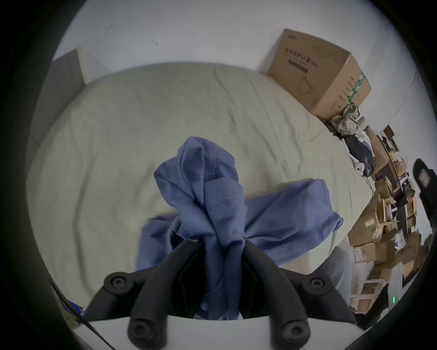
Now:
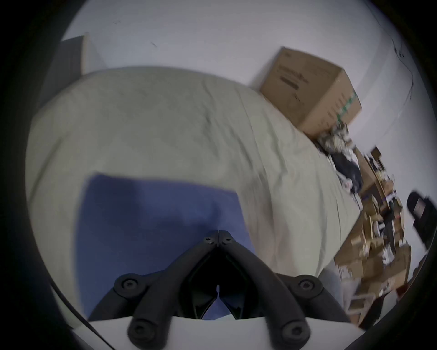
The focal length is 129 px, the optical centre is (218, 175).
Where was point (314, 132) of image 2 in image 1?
[327, 115]
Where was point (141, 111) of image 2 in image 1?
[167, 117]
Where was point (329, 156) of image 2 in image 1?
[342, 139]
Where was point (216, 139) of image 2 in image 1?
[242, 138]
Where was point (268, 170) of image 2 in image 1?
[289, 161]
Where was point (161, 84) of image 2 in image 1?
[175, 84]
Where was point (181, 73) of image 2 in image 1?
[189, 67]
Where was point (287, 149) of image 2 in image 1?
[303, 138]
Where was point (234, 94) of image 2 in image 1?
[247, 83]
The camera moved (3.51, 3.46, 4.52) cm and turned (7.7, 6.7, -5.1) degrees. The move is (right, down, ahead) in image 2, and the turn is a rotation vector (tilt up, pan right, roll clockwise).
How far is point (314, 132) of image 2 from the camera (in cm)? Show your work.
In image 1: (327, 115)
Lens distortion: too large to triangulate
Depth by eye: about 66.9 cm
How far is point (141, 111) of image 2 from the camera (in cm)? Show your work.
In image 1: (167, 117)
Lens distortion: too large to triangulate
Depth by eye: about 26.1 cm
